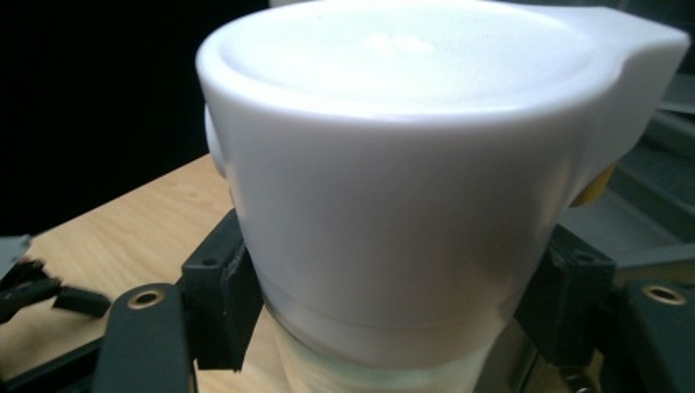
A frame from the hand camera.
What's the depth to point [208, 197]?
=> Approx. 445 millimeters
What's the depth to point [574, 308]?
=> Approx. 69 millimeters
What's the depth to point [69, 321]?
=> Approx. 298 millimeters
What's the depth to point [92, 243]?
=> Approx. 378 millimeters
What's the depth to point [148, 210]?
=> Approx. 424 millimeters
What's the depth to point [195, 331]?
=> Approx. 69 millimeters
